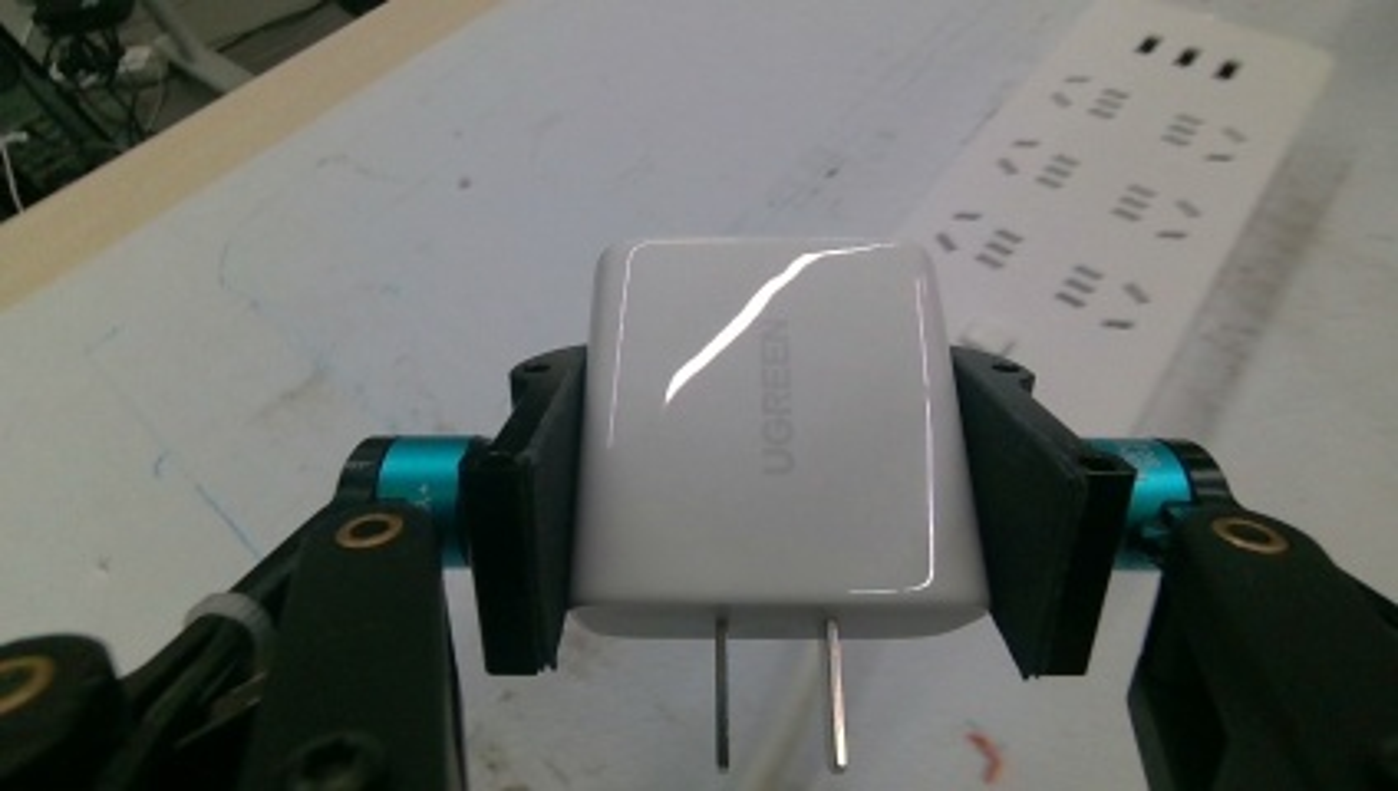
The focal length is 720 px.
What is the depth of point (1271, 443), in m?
0.214
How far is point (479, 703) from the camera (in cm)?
18.1
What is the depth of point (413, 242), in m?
0.278
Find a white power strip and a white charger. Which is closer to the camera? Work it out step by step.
White power strip: pixel (1086, 212), depth ~ 23.1 cm
White charger: pixel (779, 512), depth ~ 9.0 cm
Depths: 9.0 < 23.1
Closer: white charger
